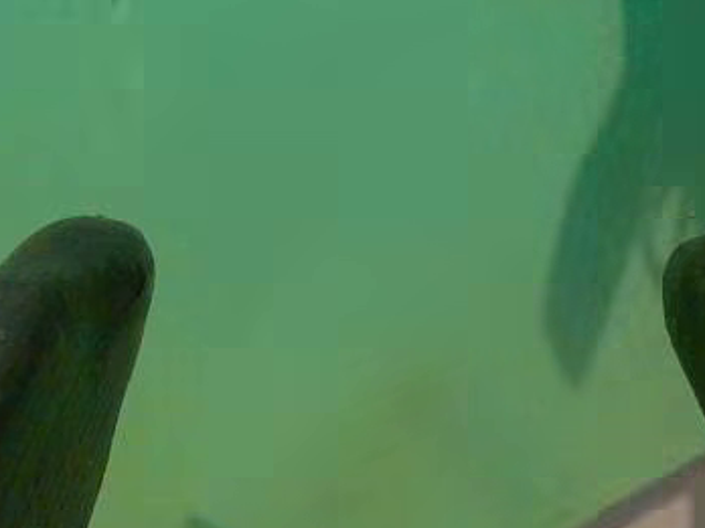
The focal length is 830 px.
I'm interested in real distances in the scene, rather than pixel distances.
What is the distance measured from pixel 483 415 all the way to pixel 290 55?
0.13 meters

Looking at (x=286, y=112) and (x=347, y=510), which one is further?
(x=347, y=510)

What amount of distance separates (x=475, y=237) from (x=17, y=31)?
0.375 feet

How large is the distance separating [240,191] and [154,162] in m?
0.02

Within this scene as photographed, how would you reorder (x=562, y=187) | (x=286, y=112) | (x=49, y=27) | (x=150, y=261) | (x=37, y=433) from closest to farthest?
(x=37, y=433)
(x=150, y=261)
(x=49, y=27)
(x=286, y=112)
(x=562, y=187)

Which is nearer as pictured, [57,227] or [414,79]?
[57,227]

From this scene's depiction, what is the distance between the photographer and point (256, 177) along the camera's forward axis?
0.520 feet

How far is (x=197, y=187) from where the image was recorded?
0.15 meters

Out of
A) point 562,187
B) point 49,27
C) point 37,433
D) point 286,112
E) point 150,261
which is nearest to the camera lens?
point 37,433

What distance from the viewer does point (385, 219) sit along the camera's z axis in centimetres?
18.1

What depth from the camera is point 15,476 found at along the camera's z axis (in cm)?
6.6

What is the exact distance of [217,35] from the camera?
14.0cm

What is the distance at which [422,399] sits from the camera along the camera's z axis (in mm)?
220

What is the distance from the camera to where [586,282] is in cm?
23.1

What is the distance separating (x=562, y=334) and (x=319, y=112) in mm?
115

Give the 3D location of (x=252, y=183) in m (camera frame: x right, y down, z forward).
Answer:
(-0.019, -0.016, 0.159)

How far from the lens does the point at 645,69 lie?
19.7 cm

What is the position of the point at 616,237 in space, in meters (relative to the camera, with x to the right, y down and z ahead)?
(0.072, -0.007, 0.227)

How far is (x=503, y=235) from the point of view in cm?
20.3

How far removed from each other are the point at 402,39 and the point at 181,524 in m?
0.12

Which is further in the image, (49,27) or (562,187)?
(562,187)

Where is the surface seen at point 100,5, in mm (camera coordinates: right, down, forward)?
(-40, -41, 127)
